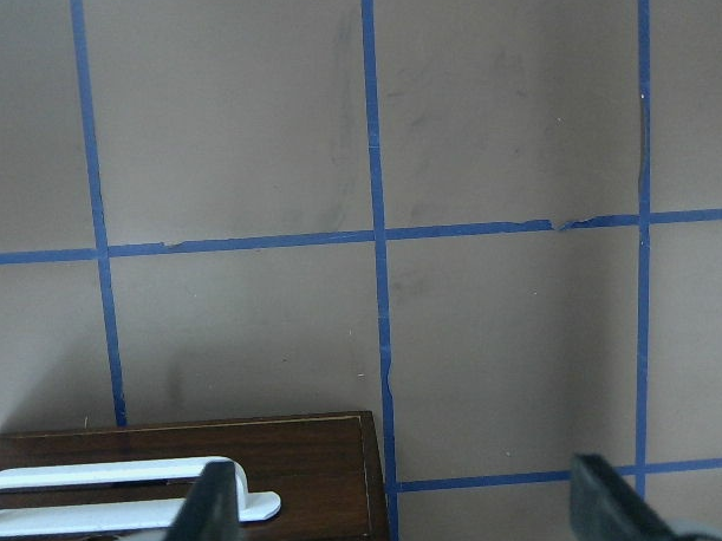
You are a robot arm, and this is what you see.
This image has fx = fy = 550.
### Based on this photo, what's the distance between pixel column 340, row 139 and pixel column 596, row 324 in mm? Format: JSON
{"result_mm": 286}

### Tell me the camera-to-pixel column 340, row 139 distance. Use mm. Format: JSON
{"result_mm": 474}

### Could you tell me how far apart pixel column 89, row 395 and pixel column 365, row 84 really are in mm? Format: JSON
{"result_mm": 373}

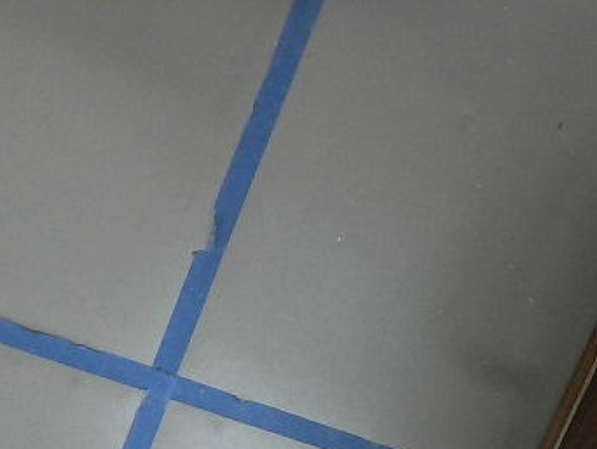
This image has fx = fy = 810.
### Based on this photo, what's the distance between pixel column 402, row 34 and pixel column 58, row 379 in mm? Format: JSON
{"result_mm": 184}

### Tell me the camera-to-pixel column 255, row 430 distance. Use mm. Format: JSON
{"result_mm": 324}

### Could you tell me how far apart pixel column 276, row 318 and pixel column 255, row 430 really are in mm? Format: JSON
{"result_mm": 47}

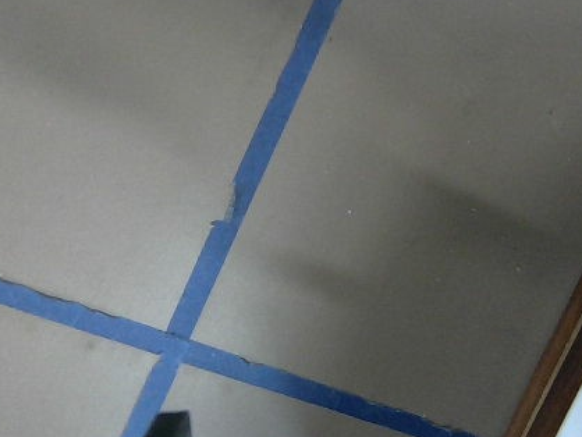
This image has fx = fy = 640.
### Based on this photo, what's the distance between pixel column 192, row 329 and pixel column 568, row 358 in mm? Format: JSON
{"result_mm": 163}

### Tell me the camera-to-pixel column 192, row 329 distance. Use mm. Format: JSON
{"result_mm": 265}

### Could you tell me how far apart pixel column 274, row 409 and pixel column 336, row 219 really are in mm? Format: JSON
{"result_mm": 86}

